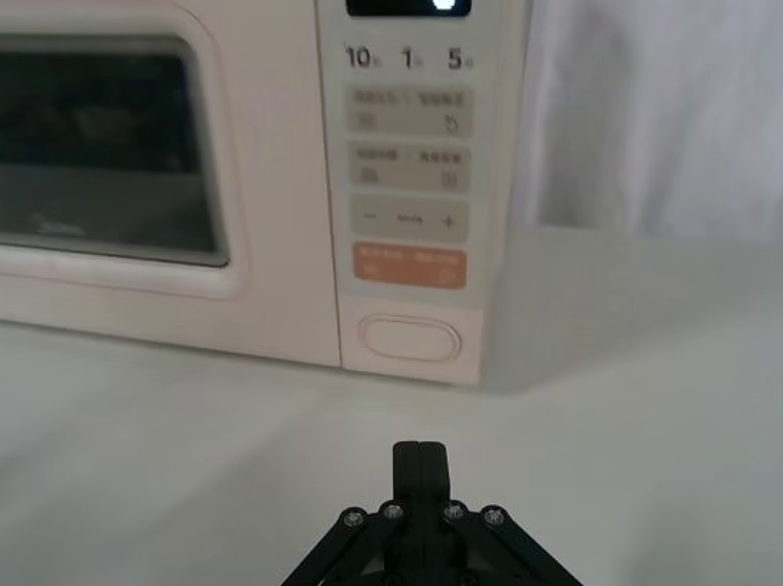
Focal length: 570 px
How far is the oval door button from where the picture was taken in mm?
315

How long is the oval door button at its longest point in mm?
56

